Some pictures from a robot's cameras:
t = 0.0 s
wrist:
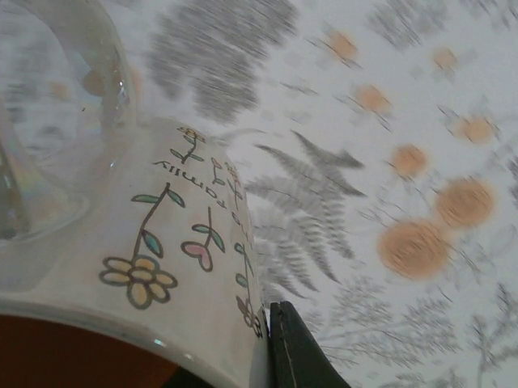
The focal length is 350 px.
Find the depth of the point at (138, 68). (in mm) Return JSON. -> {"answer_mm": 259}
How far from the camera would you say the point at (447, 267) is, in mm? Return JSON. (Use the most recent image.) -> {"answer_mm": 220}
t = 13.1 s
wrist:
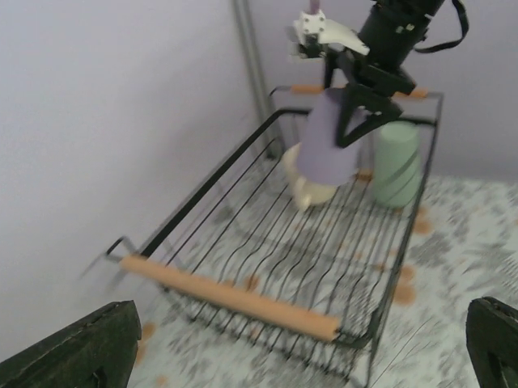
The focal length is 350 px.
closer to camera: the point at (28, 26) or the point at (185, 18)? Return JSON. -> {"answer": "point at (28, 26)"}
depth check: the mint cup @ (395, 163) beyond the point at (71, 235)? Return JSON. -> {"answer": true}
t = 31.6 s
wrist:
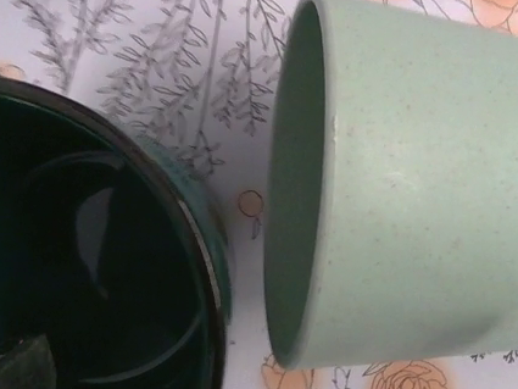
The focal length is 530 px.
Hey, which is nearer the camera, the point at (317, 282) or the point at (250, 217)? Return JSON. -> {"answer": "point at (317, 282)"}
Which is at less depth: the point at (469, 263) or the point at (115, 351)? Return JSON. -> {"answer": "point at (469, 263)"}
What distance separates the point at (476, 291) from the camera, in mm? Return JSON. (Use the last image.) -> {"answer_mm": 93}
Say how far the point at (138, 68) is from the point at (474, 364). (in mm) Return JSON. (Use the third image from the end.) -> {"answer_mm": 311}
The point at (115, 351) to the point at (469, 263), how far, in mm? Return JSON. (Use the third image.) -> {"answer_mm": 119}
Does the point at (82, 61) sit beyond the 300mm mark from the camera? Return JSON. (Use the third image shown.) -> {"answer": false}
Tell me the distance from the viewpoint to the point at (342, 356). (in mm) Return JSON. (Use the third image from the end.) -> {"answer_mm": 267}
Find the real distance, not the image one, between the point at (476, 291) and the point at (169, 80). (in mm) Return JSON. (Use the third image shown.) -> {"answer_mm": 117}
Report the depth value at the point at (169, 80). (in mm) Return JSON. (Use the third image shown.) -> {"answer_mm": 172}
